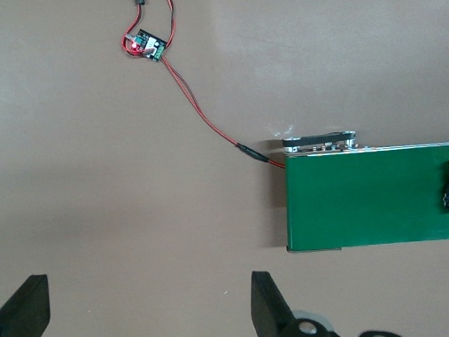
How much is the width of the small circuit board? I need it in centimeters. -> 4.8cm
